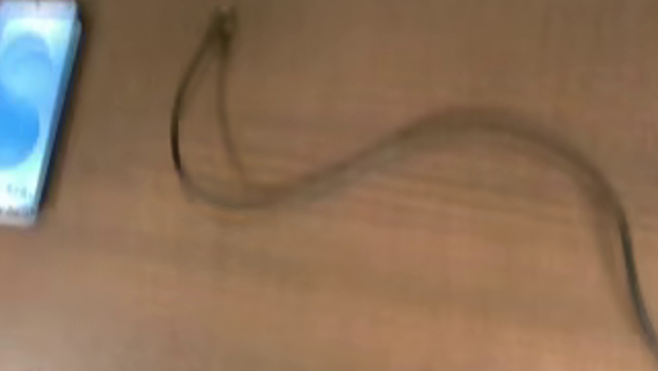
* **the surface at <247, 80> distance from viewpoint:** 45.0 cm
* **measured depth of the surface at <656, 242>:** 35.5 cm
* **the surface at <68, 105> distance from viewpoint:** 48.9 cm
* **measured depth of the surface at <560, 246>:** 37.0 cm
